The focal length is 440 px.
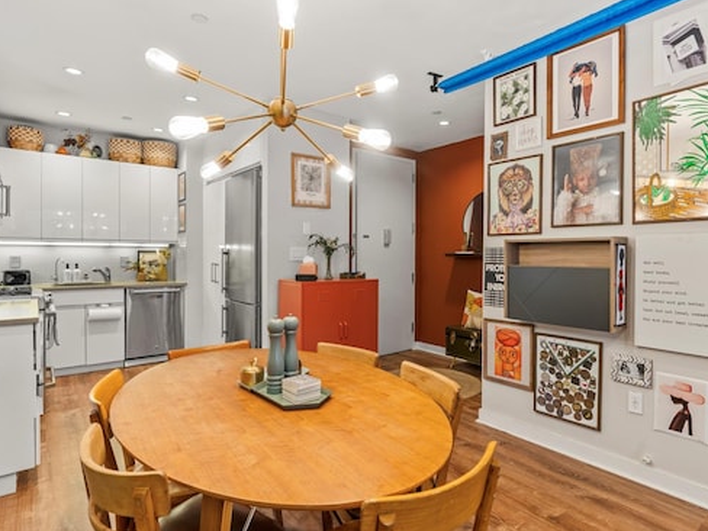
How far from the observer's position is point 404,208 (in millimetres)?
5653

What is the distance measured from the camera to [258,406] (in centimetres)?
161

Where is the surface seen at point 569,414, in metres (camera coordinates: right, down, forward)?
(1.39, 0.96, 2.74)

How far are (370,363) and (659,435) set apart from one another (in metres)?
1.66

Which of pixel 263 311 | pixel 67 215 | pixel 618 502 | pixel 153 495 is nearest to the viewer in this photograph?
pixel 153 495

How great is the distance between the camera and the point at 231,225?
489 cm

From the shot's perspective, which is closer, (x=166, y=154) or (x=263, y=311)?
(x=263, y=311)

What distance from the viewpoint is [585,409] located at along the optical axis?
2.66 metres

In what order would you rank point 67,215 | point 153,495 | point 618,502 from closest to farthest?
point 153,495, point 618,502, point 67,215

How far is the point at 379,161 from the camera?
5402 millimetres

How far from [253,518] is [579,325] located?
2058mm

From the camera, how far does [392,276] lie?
5572 millimetres

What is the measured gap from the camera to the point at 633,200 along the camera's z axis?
2421mm

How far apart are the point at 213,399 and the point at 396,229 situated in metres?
4.14

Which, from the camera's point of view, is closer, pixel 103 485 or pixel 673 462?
pixel 103 485

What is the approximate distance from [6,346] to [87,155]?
10.7ft

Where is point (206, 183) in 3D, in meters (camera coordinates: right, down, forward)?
(-1.79, -1.01, 5.55)

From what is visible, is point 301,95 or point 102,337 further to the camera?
point 102,337

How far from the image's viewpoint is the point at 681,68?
220cm

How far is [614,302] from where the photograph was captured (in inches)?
93.8

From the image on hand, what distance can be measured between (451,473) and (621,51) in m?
2.66

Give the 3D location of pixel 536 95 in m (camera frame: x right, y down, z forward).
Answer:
(1.24, -1.16, 2.90)

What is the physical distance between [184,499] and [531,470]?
1933mm
